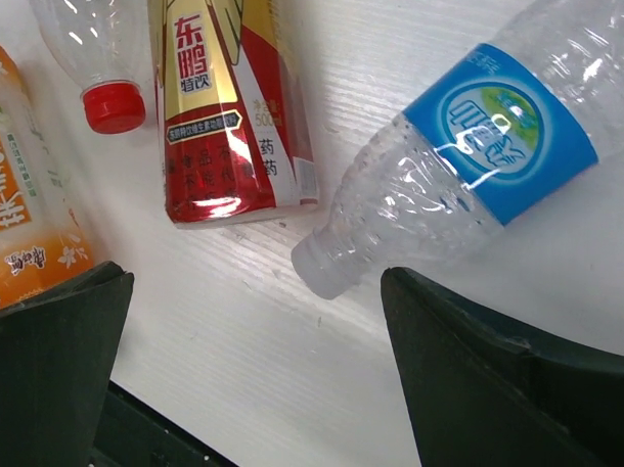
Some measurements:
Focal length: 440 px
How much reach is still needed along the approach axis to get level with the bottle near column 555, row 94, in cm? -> 4.3 cm forward.
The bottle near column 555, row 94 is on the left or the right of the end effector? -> From what I can see, right.
